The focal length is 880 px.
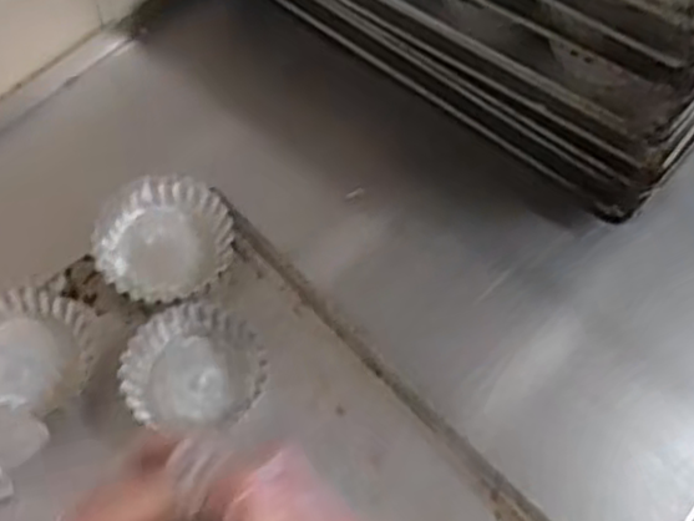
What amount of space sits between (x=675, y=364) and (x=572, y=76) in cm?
22.6

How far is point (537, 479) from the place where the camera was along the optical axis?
617 mm

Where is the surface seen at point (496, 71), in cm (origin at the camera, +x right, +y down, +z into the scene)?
(12.1, -15.3, 71.4)

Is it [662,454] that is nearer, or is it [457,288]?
[662,454]

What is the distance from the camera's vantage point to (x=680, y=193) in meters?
0.712

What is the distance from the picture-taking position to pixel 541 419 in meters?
0.643

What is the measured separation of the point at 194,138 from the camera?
2.651 ft

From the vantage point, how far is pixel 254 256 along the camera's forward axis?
673 mm

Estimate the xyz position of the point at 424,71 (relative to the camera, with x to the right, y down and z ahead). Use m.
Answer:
(0.068, -0.166, 0.775)

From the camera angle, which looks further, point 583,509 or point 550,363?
point 550,363

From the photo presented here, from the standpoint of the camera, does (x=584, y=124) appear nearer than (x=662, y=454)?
No

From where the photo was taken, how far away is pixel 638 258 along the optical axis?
0.702 m

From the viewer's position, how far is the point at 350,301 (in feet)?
2.329

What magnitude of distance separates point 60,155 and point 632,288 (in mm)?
504

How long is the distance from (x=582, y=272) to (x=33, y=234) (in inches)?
18.81

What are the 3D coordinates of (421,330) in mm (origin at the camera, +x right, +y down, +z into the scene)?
(59, 56, 696)

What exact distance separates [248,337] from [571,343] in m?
0.244

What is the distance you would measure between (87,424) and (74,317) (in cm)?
7.8

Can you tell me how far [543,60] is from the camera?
2.205 ft

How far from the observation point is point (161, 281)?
2.167 ft

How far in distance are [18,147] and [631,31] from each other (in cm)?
51.8
